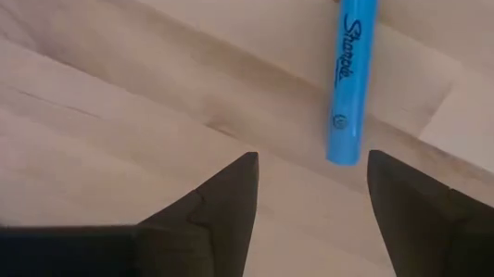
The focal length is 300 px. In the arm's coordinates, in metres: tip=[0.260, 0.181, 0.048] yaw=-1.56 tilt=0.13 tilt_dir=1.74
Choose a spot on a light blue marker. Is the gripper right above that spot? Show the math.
Light blue marker: at (354, 51)
Where the gripper would land: (319, 104)
Offset right in the picture ~ 0.015 m
Offset up in the picture ~ 0.033 m
Picture right, in the arm's axes = (cos(yaw), sin(yaw)) = (cos(-1.56), sin(-1.56)) = (0.011, -1.000)
Picture up, in the arm's axes = (-sin(yaw), cos(yaw)) = (1.000, 0.011)
Move = offset right * picture right + offset up * picture up = 0.015 * (0.011, -1.000) + 0.033 * (1.000, 0.011) = (0.033, -0.015) m
Target = tip + move = (0.260, 0.181) + (0.033, -0.015) = (0.293, 0.166) m
Length of the move = sqrt(0.033**2 + (-0.015)**2) = 0.036 m
Lined up (within 0.02 m)? 0.036 >= 0.02, so no
